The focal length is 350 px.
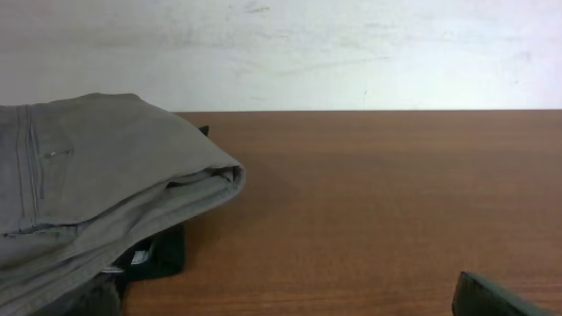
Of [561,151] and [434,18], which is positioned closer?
[561,151]

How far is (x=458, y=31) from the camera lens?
0.56 m

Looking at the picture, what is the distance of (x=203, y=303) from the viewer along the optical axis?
285 millimetres

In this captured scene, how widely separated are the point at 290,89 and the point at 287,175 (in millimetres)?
216

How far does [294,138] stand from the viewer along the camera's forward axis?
53.6 centimetres

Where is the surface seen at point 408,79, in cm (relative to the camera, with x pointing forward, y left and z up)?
(60.0, -22.2, 13.7)

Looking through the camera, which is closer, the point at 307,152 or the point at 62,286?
the point at 62,286

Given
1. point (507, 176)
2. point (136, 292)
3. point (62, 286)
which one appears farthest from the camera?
point (507, 176)

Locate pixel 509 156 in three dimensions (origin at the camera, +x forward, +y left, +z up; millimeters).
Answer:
(478, -324, 2)

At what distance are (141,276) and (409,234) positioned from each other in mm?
262

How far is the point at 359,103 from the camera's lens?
0.62m

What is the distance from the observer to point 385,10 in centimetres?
54.8

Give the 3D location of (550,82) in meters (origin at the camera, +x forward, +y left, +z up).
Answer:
(0.598, -0.478, 0.134)

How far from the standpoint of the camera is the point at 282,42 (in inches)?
22.65

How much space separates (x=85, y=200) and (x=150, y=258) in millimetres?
73

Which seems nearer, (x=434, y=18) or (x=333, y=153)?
(x=333, y=153)

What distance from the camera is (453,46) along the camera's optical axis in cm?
57.2

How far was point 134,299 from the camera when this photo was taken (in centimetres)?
29.0

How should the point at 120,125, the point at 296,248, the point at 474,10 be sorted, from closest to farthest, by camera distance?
the point at 296,248 → the point at 120,125 → the point at 474,10

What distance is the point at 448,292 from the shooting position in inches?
11.38

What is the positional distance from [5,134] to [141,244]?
0.632 ft

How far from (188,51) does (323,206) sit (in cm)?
36.4

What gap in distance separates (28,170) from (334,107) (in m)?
0.46
